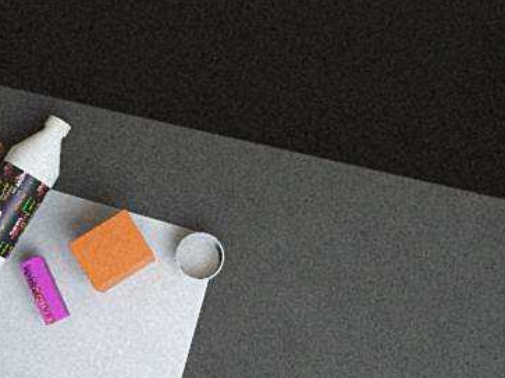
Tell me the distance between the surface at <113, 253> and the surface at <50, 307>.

4.4 inches

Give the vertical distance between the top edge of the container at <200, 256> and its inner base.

1.4 inches

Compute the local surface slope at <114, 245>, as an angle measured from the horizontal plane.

0 deg

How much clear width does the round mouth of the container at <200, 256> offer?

2.1 inches

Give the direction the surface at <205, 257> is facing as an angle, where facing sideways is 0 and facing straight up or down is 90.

90 deg

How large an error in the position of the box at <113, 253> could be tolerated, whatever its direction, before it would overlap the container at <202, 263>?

1.0 inches

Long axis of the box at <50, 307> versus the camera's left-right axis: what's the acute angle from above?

63 deg

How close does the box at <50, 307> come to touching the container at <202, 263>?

5.7 inches

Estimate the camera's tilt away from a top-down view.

11 deg

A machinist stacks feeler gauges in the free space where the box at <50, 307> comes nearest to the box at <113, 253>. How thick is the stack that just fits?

1.6 inches

